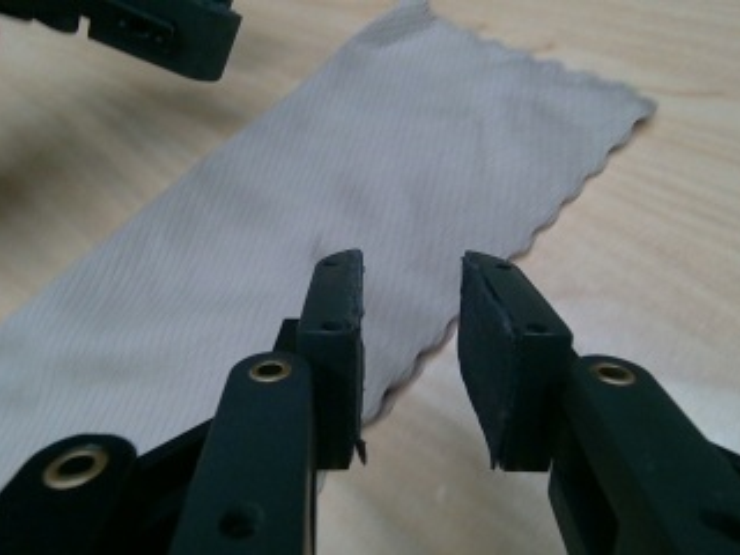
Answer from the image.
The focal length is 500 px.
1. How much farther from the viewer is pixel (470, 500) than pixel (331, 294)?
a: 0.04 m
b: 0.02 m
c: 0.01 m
a
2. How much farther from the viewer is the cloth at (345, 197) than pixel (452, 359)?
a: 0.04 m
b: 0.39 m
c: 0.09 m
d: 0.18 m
a
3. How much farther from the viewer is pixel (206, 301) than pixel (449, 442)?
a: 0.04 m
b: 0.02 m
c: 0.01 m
a
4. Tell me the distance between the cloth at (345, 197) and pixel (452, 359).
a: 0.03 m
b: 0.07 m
b
